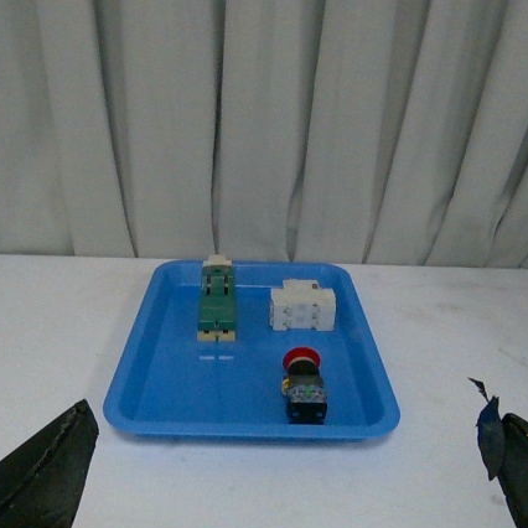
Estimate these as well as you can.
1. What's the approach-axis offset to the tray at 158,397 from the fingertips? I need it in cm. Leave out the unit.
30.5
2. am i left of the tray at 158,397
No.
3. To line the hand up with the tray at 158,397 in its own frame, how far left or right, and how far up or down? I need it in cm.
left by 9.3; down by 25.8
